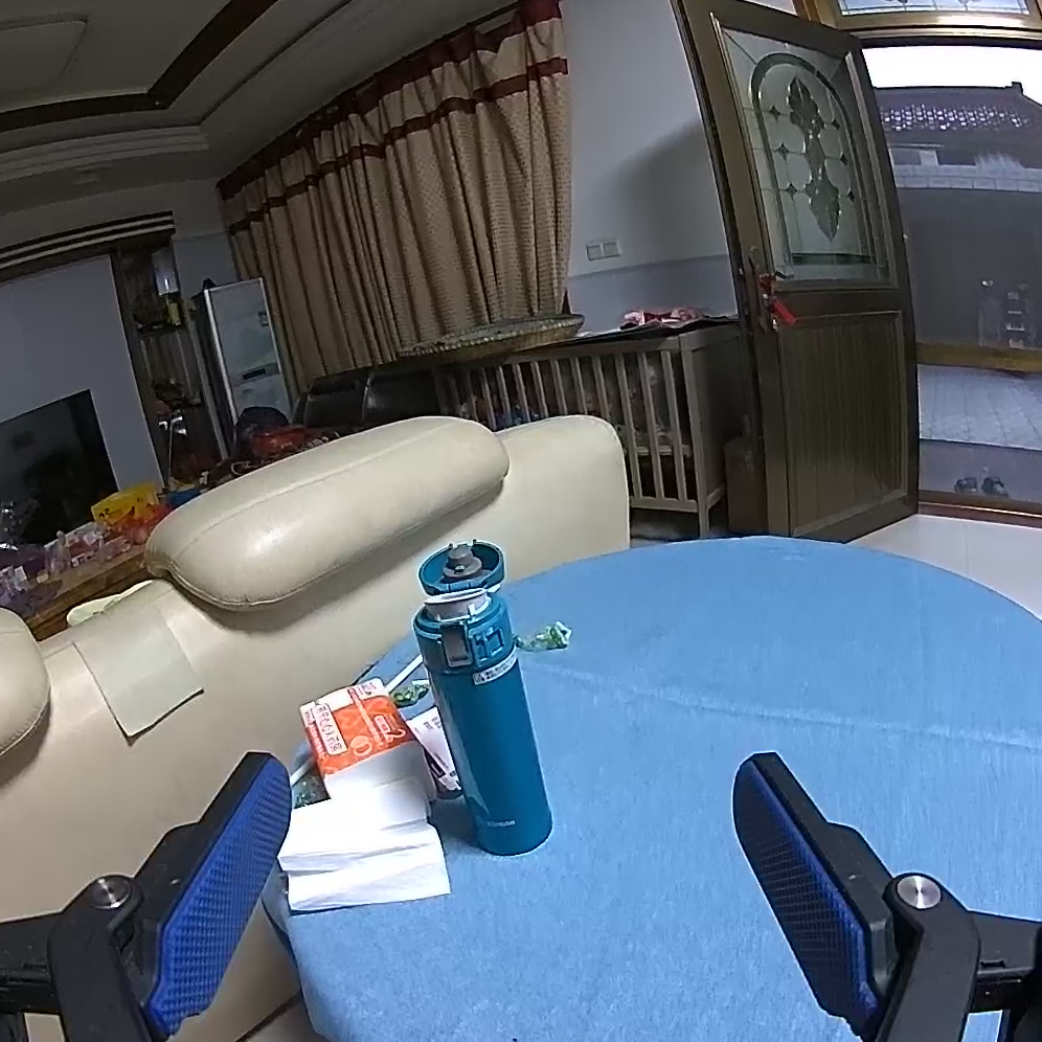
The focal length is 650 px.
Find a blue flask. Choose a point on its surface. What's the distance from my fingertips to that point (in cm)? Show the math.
Where the fingertips would meet: pixel (504, 758), depth ≈ 13.1 cm
Blue flask: pixel (465, 632), depth ≈ 39.0 cm
Ahead = object depth - fingertip depth = 39.0 - 13.1 = 25.9 cm
Right of the fingertips ≈ -2.4 cm
Down from the fingertips ≈ -0.9 cm
Straight-line distance = √(ahead² + right² + down²) = √(25.9² + (-2.4)² + (-0.9)²) = 26.0 cm
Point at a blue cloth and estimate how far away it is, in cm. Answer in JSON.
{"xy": [604, 996], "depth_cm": 34.5}
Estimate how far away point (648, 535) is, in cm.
253.5
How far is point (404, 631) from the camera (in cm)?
85.9
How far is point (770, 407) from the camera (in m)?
1.924
